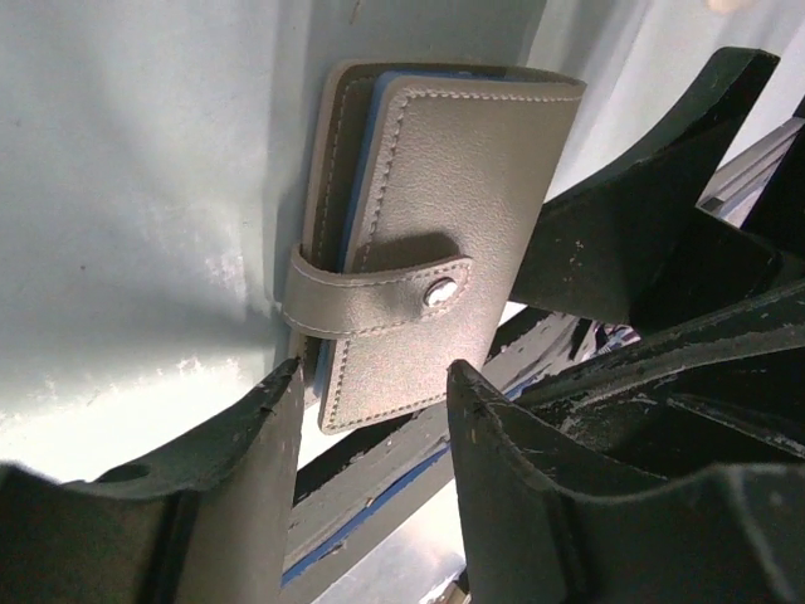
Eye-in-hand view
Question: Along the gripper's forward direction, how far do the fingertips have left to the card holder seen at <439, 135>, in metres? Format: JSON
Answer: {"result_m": 0.023}

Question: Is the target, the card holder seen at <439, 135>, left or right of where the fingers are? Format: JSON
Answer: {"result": "right"}

